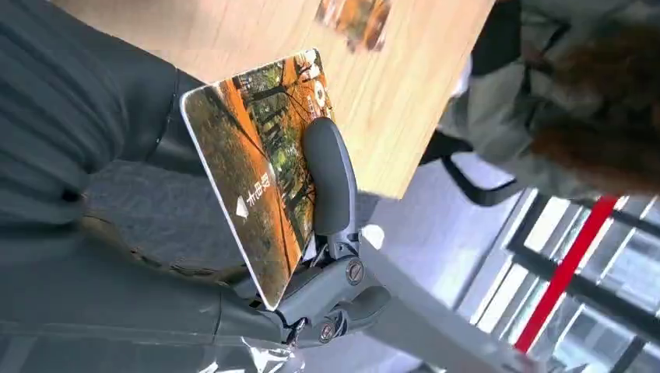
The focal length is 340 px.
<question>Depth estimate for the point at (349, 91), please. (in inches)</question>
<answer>15.5 inches</answer>
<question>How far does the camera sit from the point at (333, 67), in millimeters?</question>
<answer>366 millimeters</answer>
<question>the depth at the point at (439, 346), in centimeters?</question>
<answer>91.2 centimeters</answer>
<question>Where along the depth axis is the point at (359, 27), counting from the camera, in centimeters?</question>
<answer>36.4 centimeters</answer>
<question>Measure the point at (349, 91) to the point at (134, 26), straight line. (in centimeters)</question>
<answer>22.3 centimeters</answer>
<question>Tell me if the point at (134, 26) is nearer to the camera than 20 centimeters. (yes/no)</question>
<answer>No</answer>
